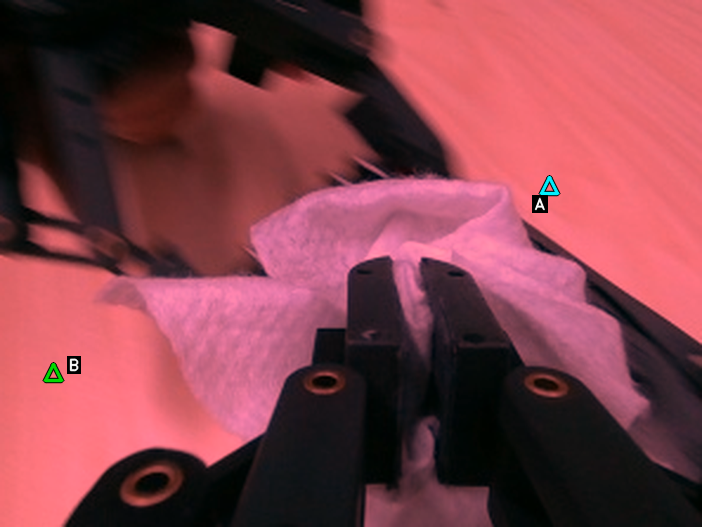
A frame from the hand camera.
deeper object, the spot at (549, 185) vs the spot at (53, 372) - the spot at (549, 185)
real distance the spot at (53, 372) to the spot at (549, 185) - 0.179 m
